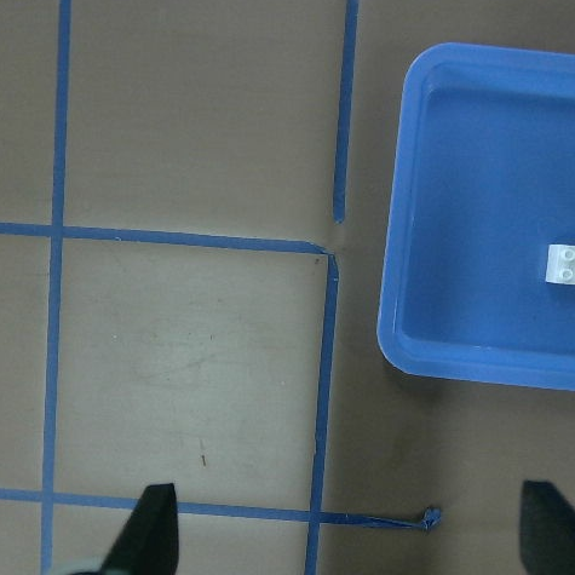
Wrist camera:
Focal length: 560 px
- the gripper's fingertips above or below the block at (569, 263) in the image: below
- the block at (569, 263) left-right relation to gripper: right
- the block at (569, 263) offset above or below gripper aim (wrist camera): up 45 millimetres
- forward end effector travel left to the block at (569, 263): 304 millimetres
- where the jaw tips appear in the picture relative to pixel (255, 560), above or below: above
